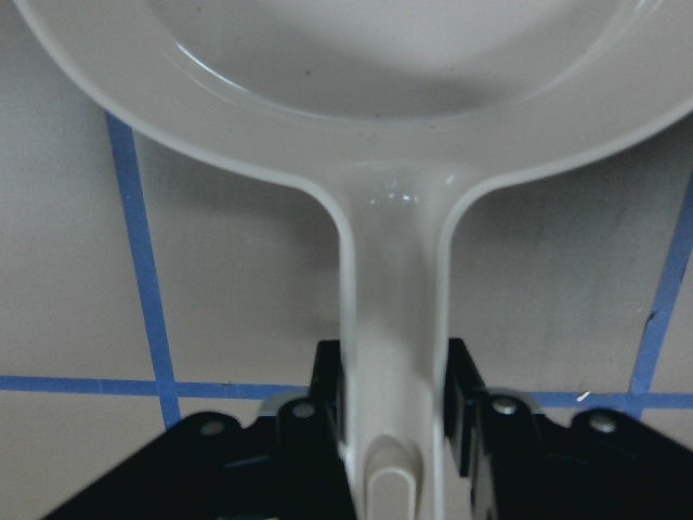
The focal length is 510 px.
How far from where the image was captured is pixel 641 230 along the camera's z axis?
0.712ft

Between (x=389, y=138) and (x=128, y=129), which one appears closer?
(x=389, y=138)

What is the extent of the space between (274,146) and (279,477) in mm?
109

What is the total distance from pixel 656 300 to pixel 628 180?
6.1cm

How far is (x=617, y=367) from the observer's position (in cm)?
24.5

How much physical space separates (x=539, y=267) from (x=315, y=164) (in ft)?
0.392

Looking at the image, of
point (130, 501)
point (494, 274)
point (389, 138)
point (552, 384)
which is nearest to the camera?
point (130, 501)

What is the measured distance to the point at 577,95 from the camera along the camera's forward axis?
171 millimetres

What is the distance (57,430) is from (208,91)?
0.677ft

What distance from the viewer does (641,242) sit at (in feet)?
0.719

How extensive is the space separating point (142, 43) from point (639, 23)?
16.8 centimetres

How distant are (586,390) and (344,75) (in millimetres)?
189

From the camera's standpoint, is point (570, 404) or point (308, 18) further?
point (570, 404)

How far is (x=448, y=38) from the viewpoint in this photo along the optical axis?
18.0 centimetres

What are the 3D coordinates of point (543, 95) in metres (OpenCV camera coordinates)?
(0.067, -0.058, 0.181)

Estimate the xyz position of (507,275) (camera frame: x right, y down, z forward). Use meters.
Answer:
(0.068, 0.008, 0.227)

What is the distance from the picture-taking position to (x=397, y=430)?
0.156m

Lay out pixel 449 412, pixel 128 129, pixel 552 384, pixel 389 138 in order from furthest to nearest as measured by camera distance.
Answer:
pixel 552 384
pixel 128 129
pixel 389 138
pixel 449 412

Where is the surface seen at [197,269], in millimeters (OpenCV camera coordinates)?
(-72, 5, 230)

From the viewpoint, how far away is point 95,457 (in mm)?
277

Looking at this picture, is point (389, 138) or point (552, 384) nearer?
point (389, 138)

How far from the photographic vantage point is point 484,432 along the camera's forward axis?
10.1cm

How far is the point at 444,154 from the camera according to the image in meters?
0.166
